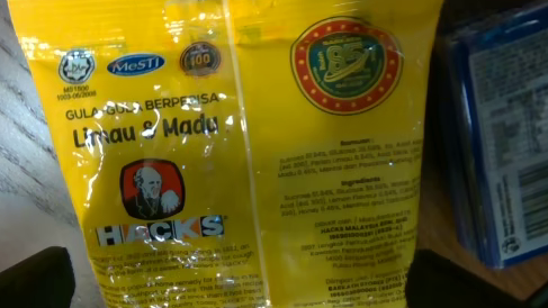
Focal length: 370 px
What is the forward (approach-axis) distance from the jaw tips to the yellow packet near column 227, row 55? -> 0.02 m
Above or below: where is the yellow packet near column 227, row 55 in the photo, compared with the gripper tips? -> above
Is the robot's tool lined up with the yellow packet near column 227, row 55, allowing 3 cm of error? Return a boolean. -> false
